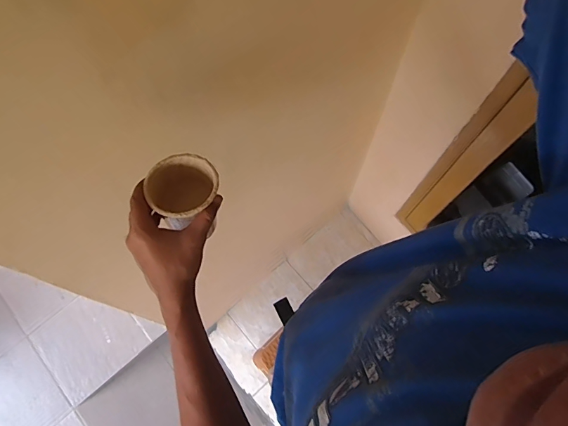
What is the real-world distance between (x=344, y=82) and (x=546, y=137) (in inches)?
53.59

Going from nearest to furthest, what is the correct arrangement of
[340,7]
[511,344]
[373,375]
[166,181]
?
[511,344], [373,375], [166,181], [340,7]

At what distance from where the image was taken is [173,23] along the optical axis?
0.506 meters

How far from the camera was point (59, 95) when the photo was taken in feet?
1.642

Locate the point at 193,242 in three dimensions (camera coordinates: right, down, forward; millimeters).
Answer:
(-107, 35, 466)

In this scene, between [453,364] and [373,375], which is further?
[373,375]

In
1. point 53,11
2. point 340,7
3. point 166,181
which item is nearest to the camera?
point 53,11

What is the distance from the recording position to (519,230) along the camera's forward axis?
27.3 centimetres

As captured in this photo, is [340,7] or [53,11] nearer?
[53,11]

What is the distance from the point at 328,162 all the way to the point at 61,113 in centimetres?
147.0

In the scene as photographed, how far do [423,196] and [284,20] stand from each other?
34.04 inches

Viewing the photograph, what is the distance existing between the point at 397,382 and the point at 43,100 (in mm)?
507

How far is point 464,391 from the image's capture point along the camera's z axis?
8.88 inches

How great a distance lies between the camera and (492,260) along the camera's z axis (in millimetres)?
278

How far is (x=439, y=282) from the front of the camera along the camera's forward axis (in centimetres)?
31.0

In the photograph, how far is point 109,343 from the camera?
5.722 ft

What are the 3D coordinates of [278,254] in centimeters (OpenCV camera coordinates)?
(-2.8, 22.2, 208.8)

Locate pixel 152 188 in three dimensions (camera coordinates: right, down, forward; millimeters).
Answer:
(-163, -31, 486)

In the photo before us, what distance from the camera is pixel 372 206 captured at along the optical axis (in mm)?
1980

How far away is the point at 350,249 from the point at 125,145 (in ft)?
5.326

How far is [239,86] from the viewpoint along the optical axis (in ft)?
5.540

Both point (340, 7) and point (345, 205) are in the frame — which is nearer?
point (340, 7)

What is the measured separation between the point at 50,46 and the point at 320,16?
1.128 meters
